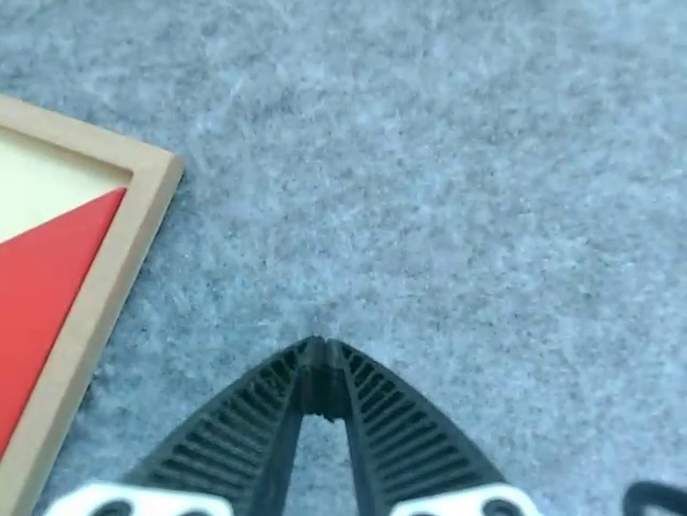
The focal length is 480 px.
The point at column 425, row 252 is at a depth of 0.141m.
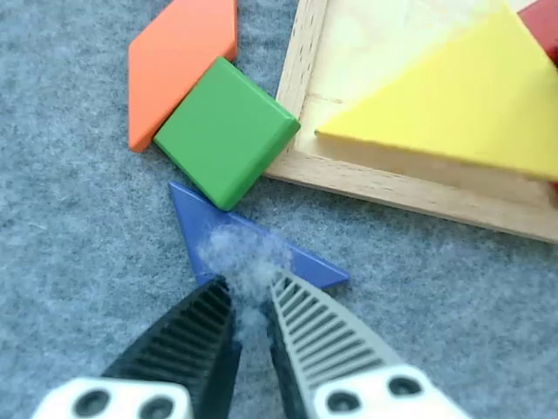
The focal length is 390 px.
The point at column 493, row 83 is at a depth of 0.121m.
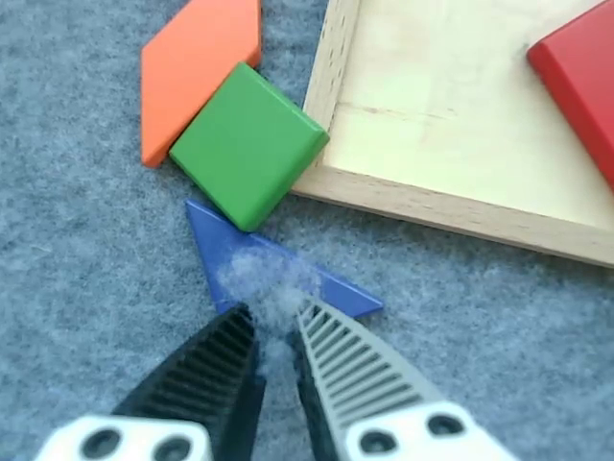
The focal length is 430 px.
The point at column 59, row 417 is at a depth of 0.129m.
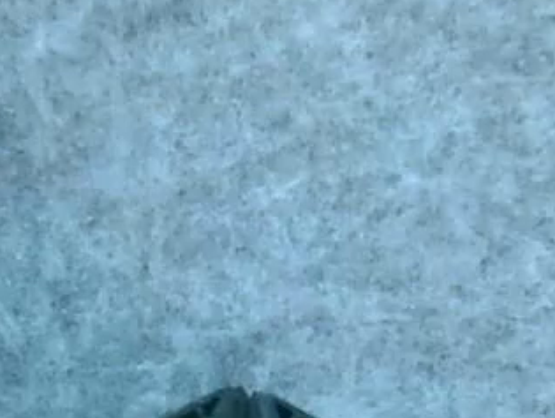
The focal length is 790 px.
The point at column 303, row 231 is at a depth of 0.144m.
